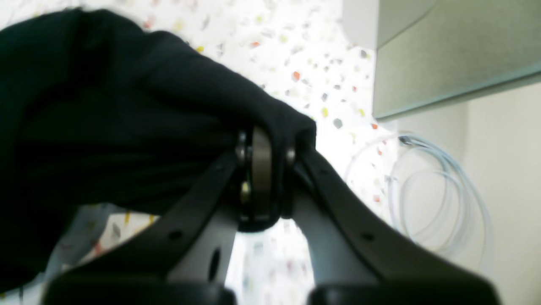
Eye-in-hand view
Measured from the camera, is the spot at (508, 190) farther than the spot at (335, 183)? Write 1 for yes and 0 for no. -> 1
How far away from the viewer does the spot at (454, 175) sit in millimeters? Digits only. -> 359
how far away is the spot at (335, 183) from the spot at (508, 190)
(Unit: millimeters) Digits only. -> 498
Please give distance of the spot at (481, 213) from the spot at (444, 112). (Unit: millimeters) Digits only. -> 173
